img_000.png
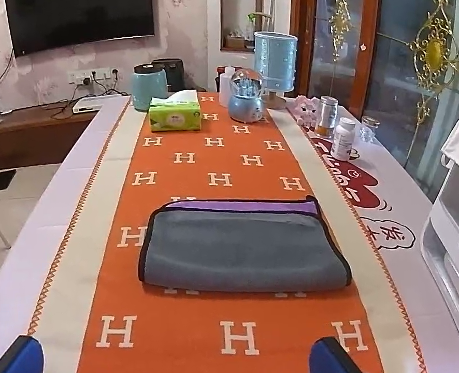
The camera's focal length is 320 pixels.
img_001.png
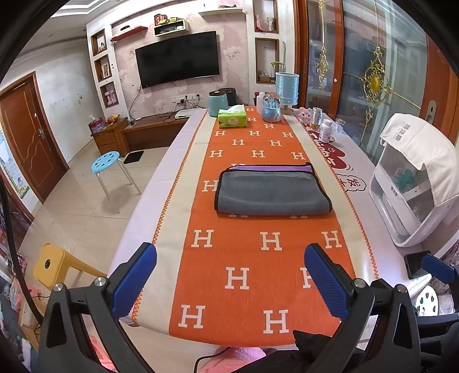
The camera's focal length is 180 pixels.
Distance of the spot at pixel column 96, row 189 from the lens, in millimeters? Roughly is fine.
1778 mm

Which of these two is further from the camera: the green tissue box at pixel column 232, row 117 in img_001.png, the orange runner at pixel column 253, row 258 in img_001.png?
the green tissue box

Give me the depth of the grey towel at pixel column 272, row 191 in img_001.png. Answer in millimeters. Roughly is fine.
464 mm

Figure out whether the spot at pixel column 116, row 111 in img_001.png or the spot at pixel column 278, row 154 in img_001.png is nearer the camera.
the spot at pixel column 278, row 154 in img_001.png

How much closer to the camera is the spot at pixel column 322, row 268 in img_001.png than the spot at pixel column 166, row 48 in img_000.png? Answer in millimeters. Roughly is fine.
2123 mm

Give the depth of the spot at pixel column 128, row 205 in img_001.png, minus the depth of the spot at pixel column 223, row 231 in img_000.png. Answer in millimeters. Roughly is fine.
1052 mm

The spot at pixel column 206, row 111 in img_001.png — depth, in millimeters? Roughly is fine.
1024 mm

